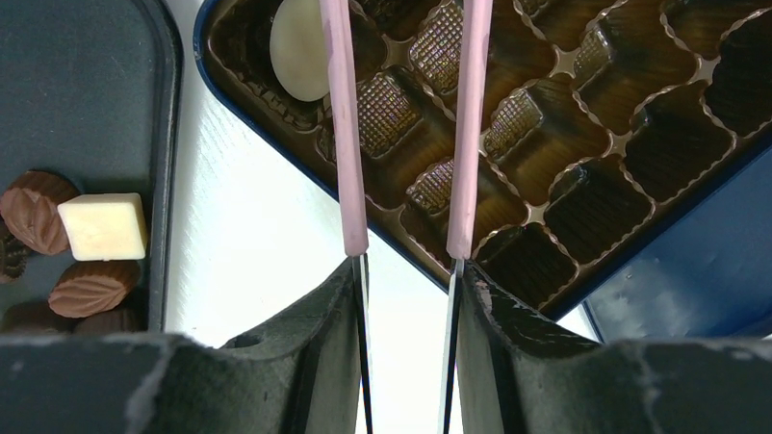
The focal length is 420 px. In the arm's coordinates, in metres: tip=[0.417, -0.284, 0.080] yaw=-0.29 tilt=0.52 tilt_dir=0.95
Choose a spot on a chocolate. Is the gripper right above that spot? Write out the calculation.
Chocolate: pixel (32, 197)
Spot straight below the gripper: (403, 240)
Gap right in the picture ≈ -0.144 m
Gap up in the picture ≈ 0.014 m
Picture right, in the arm's axes = (cos(yaw), sin(yaw)) = (cos(-0.29), sin(-0.29)) = (0.958, -0.286)
Picture up, in the arm's axes = (-sin(yaw), cos(yaw)) = (0.286, 0.958)
Move = gap right × picture right + gap up × picture up = -0.144 × (0.958, -0.286) + 0.014 × (0.286, 0.958) = (-0.134, 0.055) m
Target = tip + move = (0.417, -0.284) + (-0.134, 0.055) = (0.283, -0.229) m
Length of the move = √((-0.134)² + 0.055²) = 0.145 m
Lined up (within 0.02 m)? 0.145 ≥ 0.02, so no
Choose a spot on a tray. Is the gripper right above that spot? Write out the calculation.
Tray: pixel (89, 34)
Spot straight below the gripper: (403, 240)
Gap right in the picture ≈ -0.113 m
Gap up in the picture ≈ 0.075 m
Picture right, in the arm's axes = (cos(yaw), sin(yaw)) = (cos(-0.29), sin(-0.29)) = (0.958, -0.286)
Picture up, in the arm's axes = (-sin(yaw), cos(yaw)) = (0.286, 0.958)
Move = gap right × picture right + gap up × picture up = -0.113 × (0.958, -0.286) + 0.075 × (0.286, 0.958) = (-0.087, 0.104) m
Target = tip + move = (0.417, -0.284) + (-0.087, 0.104) = (0.330, -0.180) m
Length of the move = √((-0.087)² + 0.104²) = 0.136 m
Lined up (within 0.02 m)? 0.136 ≥ 0.02, so no
